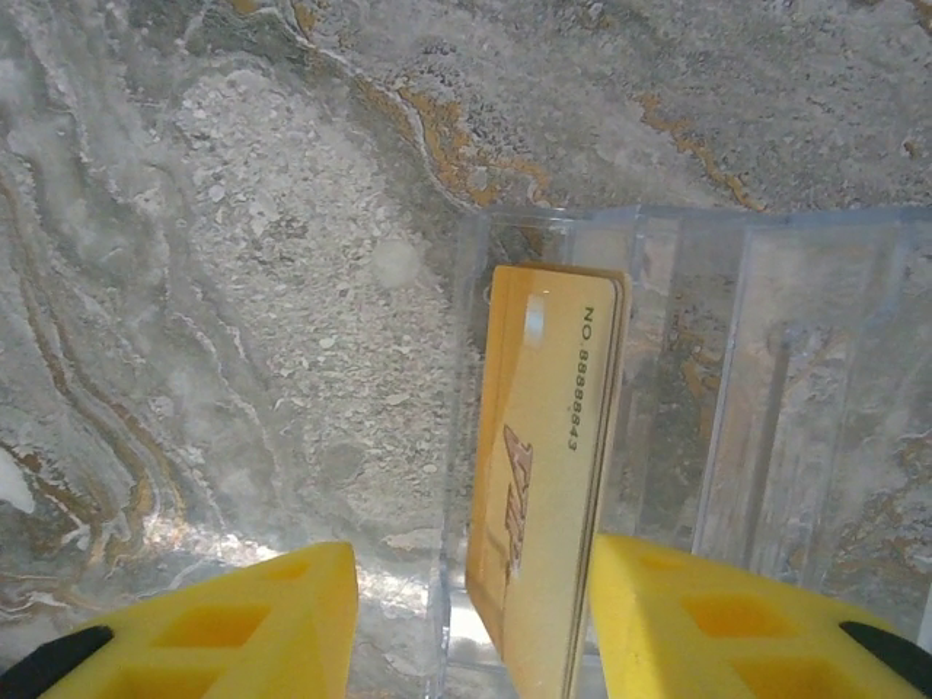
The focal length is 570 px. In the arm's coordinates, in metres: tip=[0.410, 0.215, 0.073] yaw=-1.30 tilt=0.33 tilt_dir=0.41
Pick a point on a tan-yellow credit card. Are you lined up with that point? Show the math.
Tan-yellow credit card: pixel (551, 379)
Where the gripper would land: (480, 485)
Gap right in the image ≈ 0.014 m
Gap up in the image ≈ 0.028 m
Image right, in the arm's axes = (cos(yaw), sin(yaw)) = (cos(-1.30), sin(-1.30)) = (0.267, -0.964)
Image up, in the arm's axes = (-sin(yaw), cos(yaw)) = (0.964, 0.267)
Move = gap right * image right + gap up * image up = 0.014 * (0.267, -0.964) + 0.028 * (0.964, 0.267) = (0.031, -0.006) m
Target = tip + move = (0.410, 0.215) + (0.031, -0.006) = (0.441, 0.209) m
Distance to move = sqrt(0.031^2 + (-0.006)^2) = 0.032 m
Lined up (within 0.02 m)? 0.032 >= 0.02, so no
